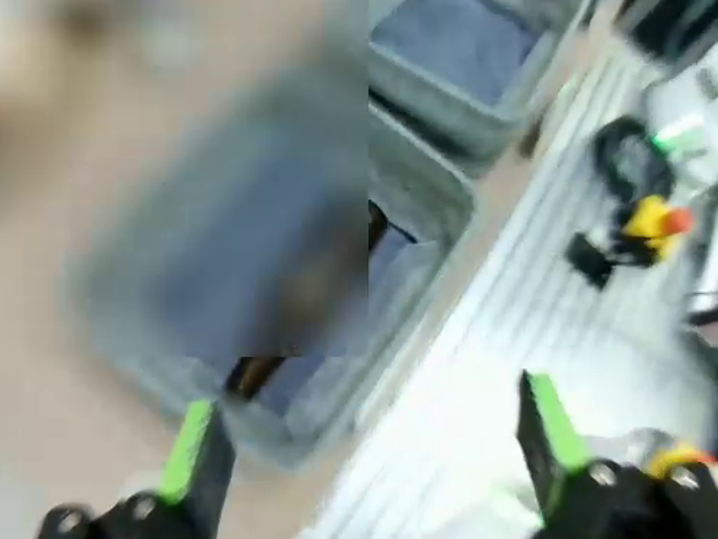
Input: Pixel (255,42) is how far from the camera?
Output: 52.1 centimetres
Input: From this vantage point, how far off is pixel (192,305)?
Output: 43.0 centimetres
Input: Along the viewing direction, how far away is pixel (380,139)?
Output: 45.8 centimetres
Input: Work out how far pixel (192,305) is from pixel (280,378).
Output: 9.6 centimetres
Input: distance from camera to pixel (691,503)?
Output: 7.9 centimetres
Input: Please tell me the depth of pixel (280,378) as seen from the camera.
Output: 43.0 centimetres
